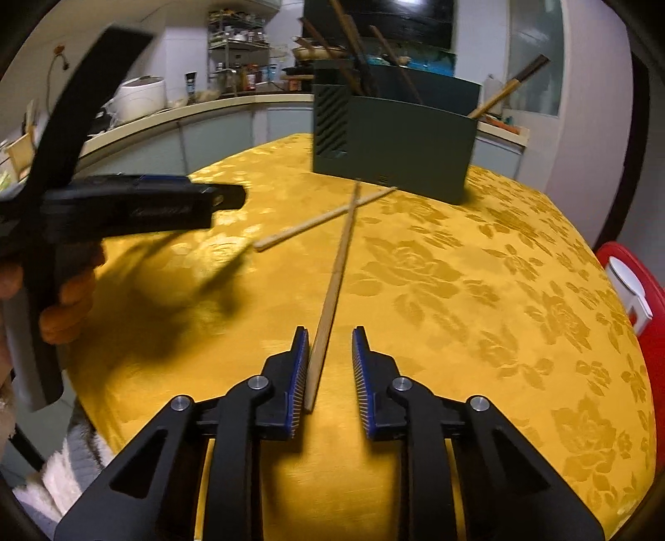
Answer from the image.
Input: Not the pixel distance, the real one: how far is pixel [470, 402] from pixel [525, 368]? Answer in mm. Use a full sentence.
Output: distance from pixel [470, 402] to pixel [525, 368] is roughly 91 millimetres
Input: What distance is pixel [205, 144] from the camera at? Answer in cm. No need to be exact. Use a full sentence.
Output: The camera sees pixel [205, 144] at a depth of 82 centimetres.
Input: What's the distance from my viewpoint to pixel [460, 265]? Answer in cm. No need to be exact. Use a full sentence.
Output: The z-distance from the camera to pixel [460, 265] is 19 centimetres.
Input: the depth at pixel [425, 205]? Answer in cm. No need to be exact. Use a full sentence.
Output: Pixel [425, 205] is at a depth of 28 centimetres.
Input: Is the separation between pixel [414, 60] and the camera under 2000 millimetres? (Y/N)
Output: Y
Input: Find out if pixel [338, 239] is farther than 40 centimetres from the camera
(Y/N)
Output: N
